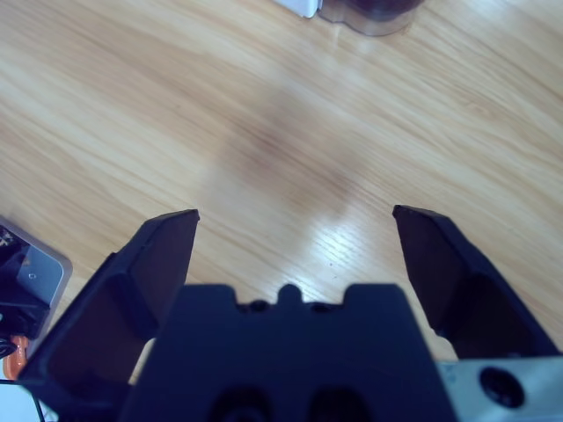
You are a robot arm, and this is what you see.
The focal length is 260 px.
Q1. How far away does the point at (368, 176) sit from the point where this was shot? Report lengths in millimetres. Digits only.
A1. 209

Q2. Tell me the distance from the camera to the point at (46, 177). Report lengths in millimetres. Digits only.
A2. 220

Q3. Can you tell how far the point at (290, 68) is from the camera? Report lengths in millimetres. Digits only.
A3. 202

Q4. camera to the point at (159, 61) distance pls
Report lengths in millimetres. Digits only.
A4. 205

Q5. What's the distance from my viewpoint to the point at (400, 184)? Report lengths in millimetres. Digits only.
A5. 209

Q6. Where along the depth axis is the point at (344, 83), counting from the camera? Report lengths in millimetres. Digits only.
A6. 202

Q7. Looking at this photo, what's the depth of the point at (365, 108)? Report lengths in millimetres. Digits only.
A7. 203

